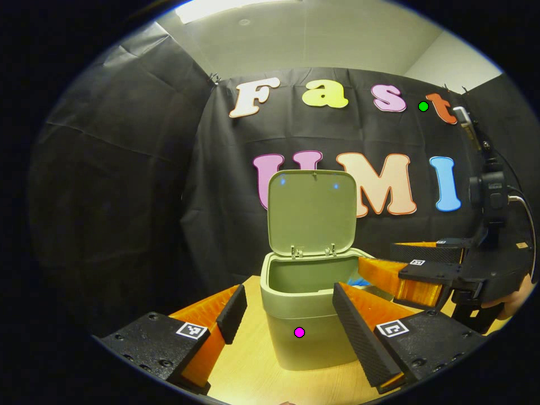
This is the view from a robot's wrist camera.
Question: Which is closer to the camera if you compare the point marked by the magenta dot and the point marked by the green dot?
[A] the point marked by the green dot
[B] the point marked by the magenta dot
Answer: [B] the point marked by the magenta dot

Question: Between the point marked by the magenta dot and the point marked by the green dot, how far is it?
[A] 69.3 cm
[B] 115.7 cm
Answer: [B] 115.7 cm

